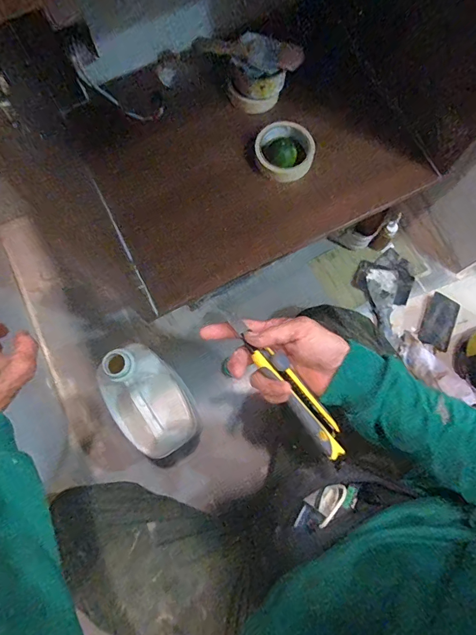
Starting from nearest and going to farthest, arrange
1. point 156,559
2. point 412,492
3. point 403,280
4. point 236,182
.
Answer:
point 412,492 → point 156,559 → point 236,182 → point 403,280

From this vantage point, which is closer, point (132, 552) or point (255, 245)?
point (132, 552)

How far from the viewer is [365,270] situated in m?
0.86

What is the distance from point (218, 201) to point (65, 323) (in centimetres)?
42.1

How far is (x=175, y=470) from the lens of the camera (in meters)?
0.75

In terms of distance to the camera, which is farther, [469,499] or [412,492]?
[412,492]

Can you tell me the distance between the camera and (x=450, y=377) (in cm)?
75.7

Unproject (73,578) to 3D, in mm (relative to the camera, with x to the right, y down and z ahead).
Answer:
(-226, 358, 526)

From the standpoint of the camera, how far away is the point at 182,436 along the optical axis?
594mm

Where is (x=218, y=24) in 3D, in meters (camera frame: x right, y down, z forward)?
(-0.030, -0.449, 0.590)

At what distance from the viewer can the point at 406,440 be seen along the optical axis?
1.345 ft

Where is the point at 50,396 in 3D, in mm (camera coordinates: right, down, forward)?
(-371, 157, 761)

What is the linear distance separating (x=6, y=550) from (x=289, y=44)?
0.73 metres

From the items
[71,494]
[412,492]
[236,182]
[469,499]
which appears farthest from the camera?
[236,182]

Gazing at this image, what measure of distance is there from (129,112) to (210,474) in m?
0.69

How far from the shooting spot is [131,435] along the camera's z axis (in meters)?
0.59

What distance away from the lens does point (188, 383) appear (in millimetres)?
802

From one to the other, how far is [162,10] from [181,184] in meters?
0.27

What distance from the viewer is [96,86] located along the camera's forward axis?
2.098 feet

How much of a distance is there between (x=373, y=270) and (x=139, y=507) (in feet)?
2.18

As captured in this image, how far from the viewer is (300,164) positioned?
0.62 m

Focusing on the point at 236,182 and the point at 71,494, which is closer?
the point at 71,494

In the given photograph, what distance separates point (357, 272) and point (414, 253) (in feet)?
0.46
